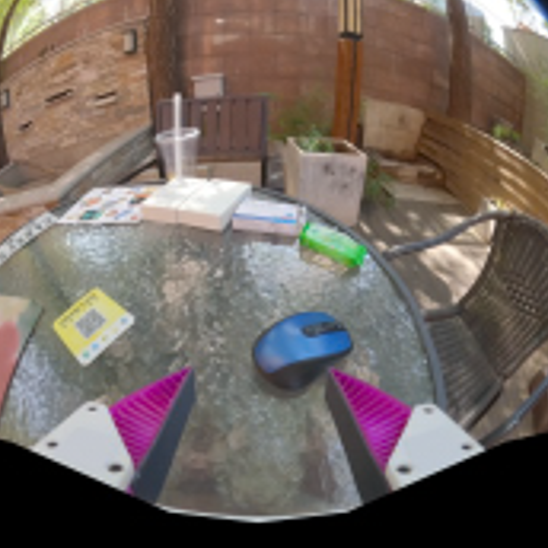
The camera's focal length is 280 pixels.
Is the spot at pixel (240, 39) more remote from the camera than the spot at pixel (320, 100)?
no
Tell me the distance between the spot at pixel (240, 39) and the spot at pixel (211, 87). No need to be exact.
0.7m
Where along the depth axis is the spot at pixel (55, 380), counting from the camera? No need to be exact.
0.2m
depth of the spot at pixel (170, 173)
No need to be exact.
0.5m
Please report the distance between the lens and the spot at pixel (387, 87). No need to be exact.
2.6m
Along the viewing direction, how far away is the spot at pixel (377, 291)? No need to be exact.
0.3m
